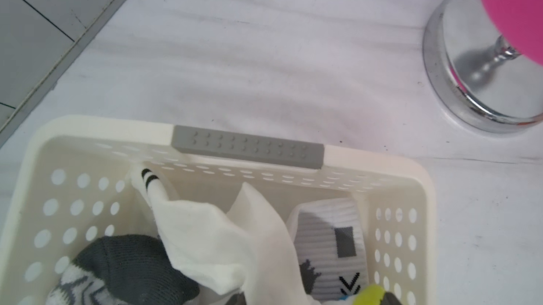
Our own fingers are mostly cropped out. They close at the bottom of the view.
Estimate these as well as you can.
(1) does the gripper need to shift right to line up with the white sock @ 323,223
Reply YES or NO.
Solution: YES
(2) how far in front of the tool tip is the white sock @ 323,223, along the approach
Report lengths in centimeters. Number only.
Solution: 8.2
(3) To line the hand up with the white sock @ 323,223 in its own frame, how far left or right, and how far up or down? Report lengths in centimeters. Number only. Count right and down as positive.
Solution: [1.4, 3.1]
